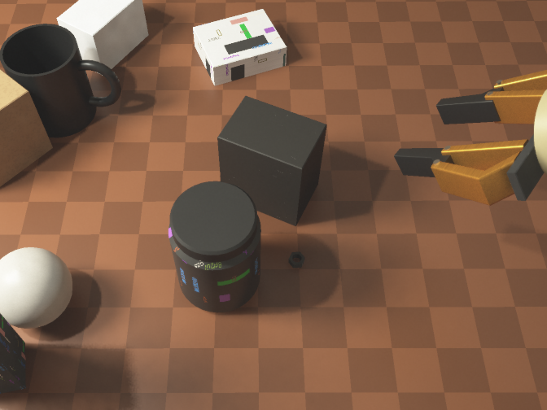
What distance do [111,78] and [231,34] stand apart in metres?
0.16

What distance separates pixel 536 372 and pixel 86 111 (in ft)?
1.59

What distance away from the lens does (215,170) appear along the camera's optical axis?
0.61 m

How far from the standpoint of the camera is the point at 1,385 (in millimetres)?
471

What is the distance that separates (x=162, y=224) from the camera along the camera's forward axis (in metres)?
0.58

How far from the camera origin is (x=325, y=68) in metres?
0.70

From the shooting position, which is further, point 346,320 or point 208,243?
point 346,320

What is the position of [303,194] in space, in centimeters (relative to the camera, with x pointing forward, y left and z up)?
(55.1, -2.6, 1.0)

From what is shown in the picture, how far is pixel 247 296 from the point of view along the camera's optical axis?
520mm

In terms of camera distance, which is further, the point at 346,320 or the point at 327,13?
the point at 327,13

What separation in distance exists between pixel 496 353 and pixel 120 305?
31.9 cm

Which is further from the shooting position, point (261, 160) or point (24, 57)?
point (24, 57)

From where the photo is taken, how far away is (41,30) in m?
0.60

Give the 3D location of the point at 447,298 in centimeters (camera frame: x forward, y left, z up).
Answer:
(54.3, -15.1, -8.2)

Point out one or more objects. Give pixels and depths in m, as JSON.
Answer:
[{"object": "mug", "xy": [59, 86], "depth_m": 0.580}, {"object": "jar", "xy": [216, 246], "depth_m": 0.447}, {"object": "ball", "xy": [30, 287], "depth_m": 0.470}, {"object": "block", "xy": [106, 28], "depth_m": 0.648}]

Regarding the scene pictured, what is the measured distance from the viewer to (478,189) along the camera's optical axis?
387 mm

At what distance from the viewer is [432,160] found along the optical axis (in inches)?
16.80

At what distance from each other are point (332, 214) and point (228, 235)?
6.45 inches
